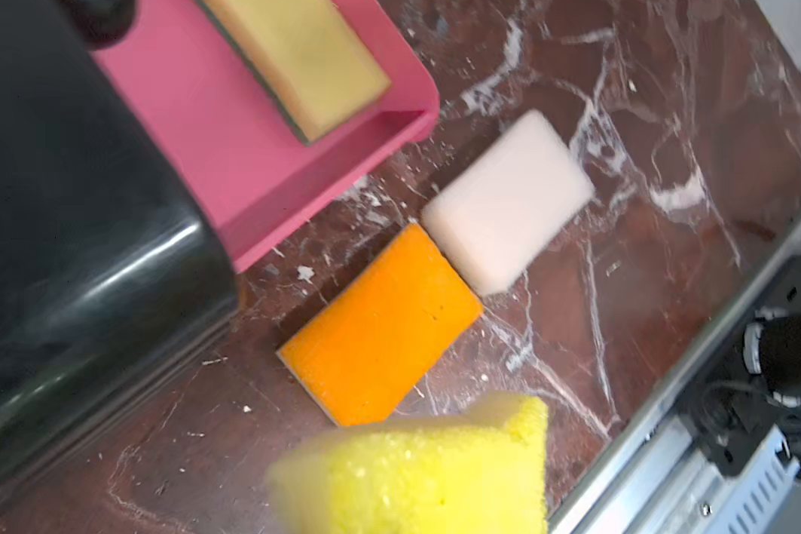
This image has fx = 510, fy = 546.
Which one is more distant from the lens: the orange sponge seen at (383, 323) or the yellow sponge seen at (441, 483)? That would be the orange sponge.
